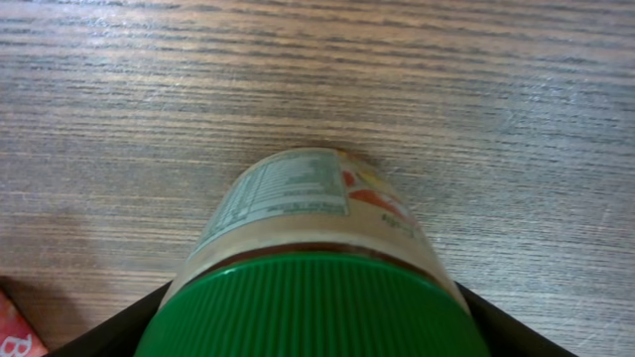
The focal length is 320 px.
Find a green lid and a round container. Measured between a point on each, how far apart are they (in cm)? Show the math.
Green lid: at (296, 303), depth ~ 4.8 cm
Round container: at (312, 278), depth ~ 5.1 cm
Offset in the image plane ~ 0.4 cm
Depth offset = 5.1 - 4.8 = 0.3 cm
Straight-line distance = sqrt(offset in the image plane**2 + depth offset**2) = sqrt(0.4**2 + 0.3**2) = 0.5 cm
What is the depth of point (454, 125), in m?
0.105
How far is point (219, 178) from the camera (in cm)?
11.2
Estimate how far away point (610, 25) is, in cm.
9.4
